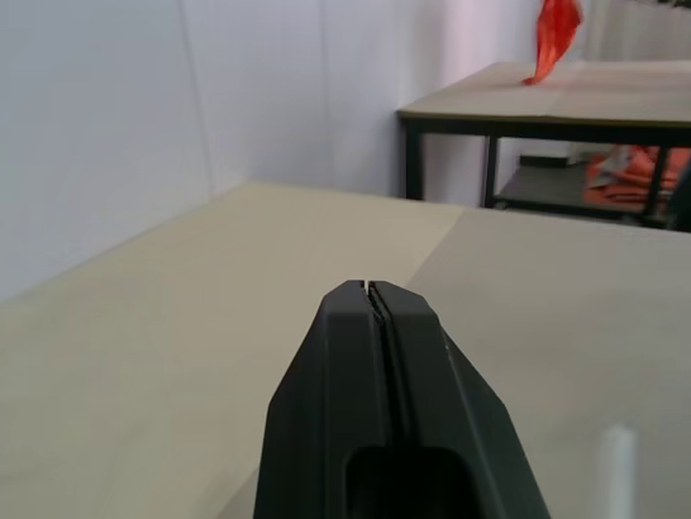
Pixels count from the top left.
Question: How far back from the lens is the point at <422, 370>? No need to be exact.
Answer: 7 cm

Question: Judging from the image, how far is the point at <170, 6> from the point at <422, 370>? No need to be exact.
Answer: 76 cm

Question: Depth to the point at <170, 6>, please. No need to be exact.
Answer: 68 cm

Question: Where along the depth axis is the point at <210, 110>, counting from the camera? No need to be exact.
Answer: 78 cm

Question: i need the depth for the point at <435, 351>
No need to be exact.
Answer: 7 cm

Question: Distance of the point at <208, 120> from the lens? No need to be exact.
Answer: 78 cm

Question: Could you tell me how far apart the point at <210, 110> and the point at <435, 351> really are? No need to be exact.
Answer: 78 cm

